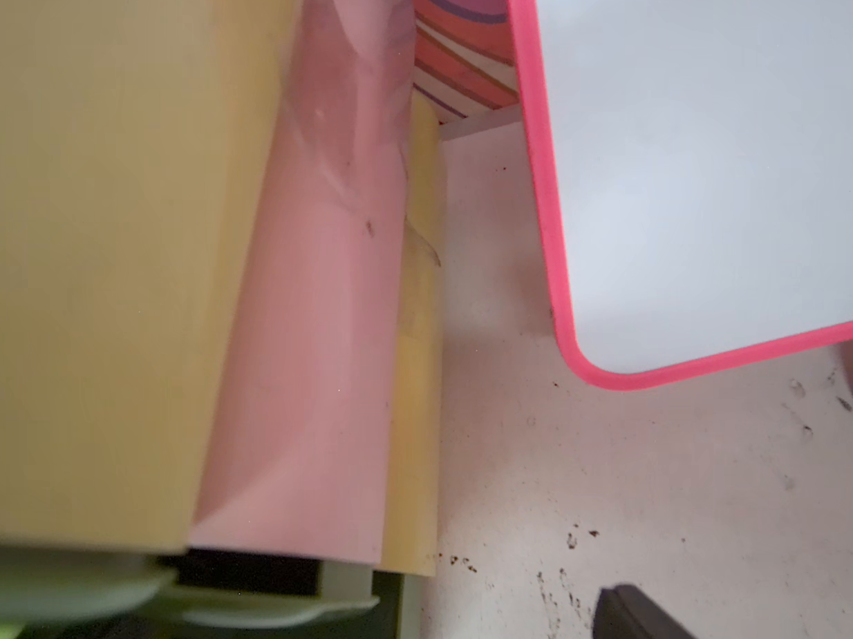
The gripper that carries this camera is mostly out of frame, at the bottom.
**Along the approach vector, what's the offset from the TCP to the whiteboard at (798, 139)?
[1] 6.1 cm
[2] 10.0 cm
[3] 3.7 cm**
[1]

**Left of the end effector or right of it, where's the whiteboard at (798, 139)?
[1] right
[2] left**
[1]

